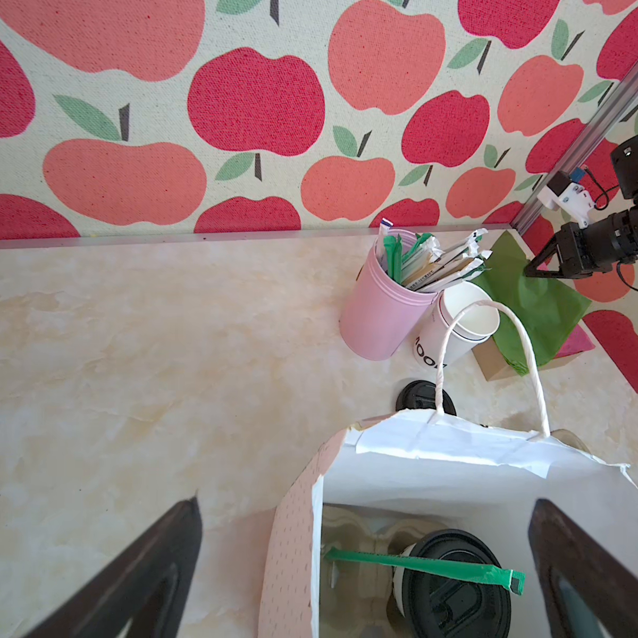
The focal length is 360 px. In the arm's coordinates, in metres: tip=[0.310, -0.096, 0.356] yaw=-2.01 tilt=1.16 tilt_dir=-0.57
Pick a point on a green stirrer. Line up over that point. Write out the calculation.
Green stirrer: pixel (424, 565)
Going straight down, the gripper lands at: (256, 593)
Offset right in the picture ≈ 0.109 m
Offset up in the picture ≈ 0.009 m
Picture right, in the arm's axes = (cos(yaw), sin(yaw)) = (cos(-2.01), sin(-2.01)) = (-0.425, -0.905)
Picture up, in the arm's axes = (-sin(yaw), cos(yaw)) = (0.905, -0.425)
Move = offset right × picture right + offset up × picture up = 0.109 × (-0.425, -0.905) + 0.009 × (0.905, -0.425) = (-0.038, -0.102) m
Goal = tip + move = (0.310, -0.096) + (-0.038, -0.102) = (0.272, -0.198) m
Length of the move = √((-0.038)² + (-0.102)²) = 0.109 m
Lined up before the move (within 0.02 m)? 0.109 ≥ 0.02, so no
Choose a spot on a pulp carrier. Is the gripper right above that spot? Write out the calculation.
Pulp carrier: pixel (355, 598)
Going straight down, the gripper lands at: (256, 593)
Offset right in the picture ≈ 0.093 m
Offset up in the picture ≈ -0.004 m
Picture right, in the arm's axes = (cos(yaw), sin(yaw)) = (cos(-2.01), sin(-2.01)) = (-0.425, -0.905)
Picture up, in the arm's axes = (-sin(yaw), cos(yaw)) = (0.905, -0.425)
Move = offset right × picture right + offset up × picture up = 0.093 × (-0.425, -0.905) + (-0.004) × (0.905, -0.425) = (-0.043, -0.082) m
Goal = tip + move = (0.310, -0.096) + (-0.043, -0.082) = (0.267, -0.178) m
Length of the move = √((-0.043)² + (-0.082)²) = 0.093 m
Lined up (within 0.02 m)? 0.093 ≥ 0.02, so no
